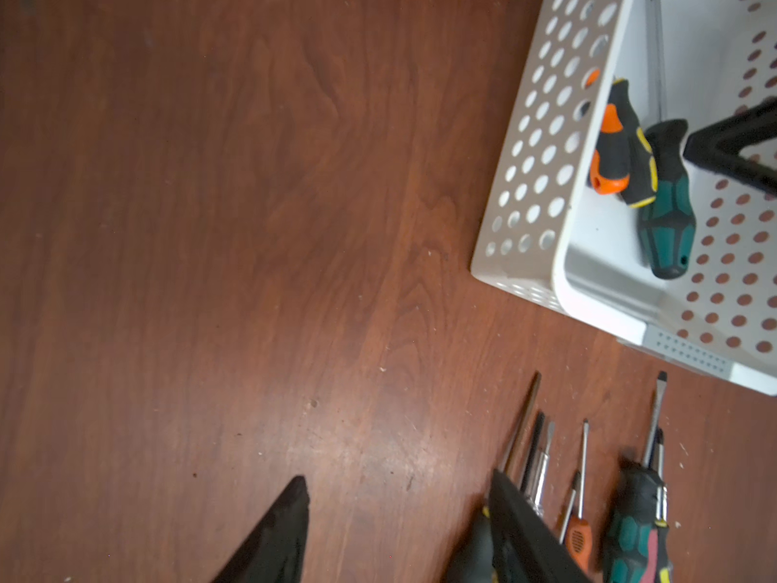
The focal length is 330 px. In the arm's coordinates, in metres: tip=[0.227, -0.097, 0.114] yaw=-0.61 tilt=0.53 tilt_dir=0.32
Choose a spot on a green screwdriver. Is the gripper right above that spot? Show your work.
Green screwdriver: at (666, 219)
Where the gripper would land: (339, 380)
Offset right in the picture ≈ 0.237 m
Offset up in the picture ≈ 0.099 m
Picture right, in the arm's axes = (cos(yaw), sin(yaw)) = (cos(-0.61), sin(-0.61)) = (0.820, -0.573)
Picture up, in the arm's axes = (-sin(yaw), cos(yaw)) = (0.573, 0.820)
Move = offset right × picture right + offset up × picture up = 0.237 × (0.820, -0.573) + 0.099 × (0.573, 0.820) = (0.251, -0.055) m
Goal = tip + move = (0.227, -0.097) + (0.251, -0.055) = (0.478, -0.152) m
Length of the move = √(0.251² + (-0.055)²) = 0.257 m
Lined up (within 0.02 m)? 0.257 ≥ 0.02, so no
